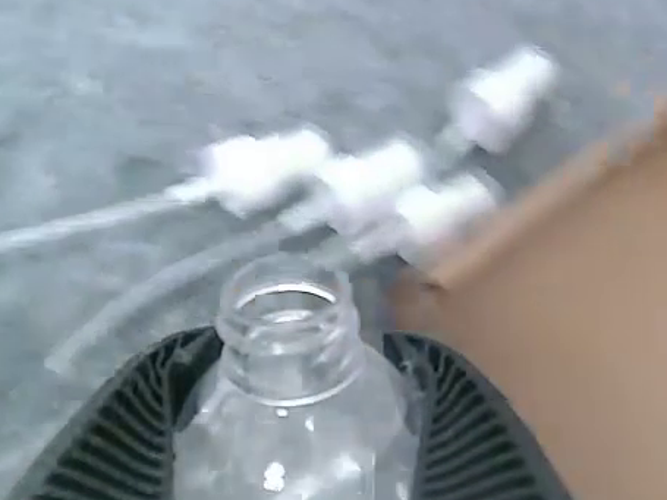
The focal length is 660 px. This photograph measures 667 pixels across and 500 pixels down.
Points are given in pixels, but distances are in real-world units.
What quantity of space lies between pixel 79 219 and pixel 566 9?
0.747 ft

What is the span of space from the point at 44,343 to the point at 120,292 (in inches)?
1.13

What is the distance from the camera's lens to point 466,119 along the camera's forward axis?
0.273 metres

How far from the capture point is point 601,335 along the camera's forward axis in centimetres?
27.7

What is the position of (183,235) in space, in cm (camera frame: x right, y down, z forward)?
(-5.3, -0.5, 23.6)

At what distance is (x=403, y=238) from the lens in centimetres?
25.3

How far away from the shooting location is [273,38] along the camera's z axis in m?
0.259

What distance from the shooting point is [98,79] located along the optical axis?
0.241 meters

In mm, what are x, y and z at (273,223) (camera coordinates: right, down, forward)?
(-22, -10, 244)

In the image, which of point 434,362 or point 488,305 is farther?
point 488,305

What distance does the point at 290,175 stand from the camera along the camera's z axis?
24.7 centimetres

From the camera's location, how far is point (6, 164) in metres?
0.230

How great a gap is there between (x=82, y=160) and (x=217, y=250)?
2.23 inches

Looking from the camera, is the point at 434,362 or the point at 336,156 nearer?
the point at 434,362

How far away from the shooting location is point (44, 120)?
23.5 centimetres

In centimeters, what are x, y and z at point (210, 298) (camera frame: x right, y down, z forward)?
(-4.3, 1.7, 23.4)

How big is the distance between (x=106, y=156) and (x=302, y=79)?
80 mm

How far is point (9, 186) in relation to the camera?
0.229m

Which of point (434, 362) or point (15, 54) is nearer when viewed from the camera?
point (434, 362)

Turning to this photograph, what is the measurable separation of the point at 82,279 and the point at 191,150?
0.060m
